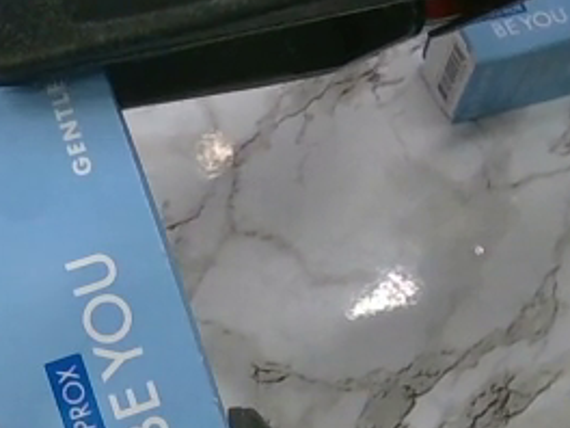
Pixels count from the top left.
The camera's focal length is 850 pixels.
Prompt: which is deeper pixel (540, 68) or pixel (359, 385)
Response: Pixel (540, 68).

Prompt: Pick the farther one: pixel (540, 327) or pixel (195, 3).
Response: Pixel (540, 327).

Prompt: Can you tell how far pixel (538, 210) is from the camera? Roughly is fine.
Response: 34 centimetres.

Prompt: quick q: pixel (460, 174) under 20 centimetres from the cam? Return a boolean.
Response: False

Prompt: Please tell me the depth of pixel (532, 288) as seen from the camera. Roughly is fine.
Response: 32 centimetres.

Prompt: Please compute the straight-line distance between pixel (359, 385) and pixel (195, 3). Roughly is fine.
Response: 21 centimetres.

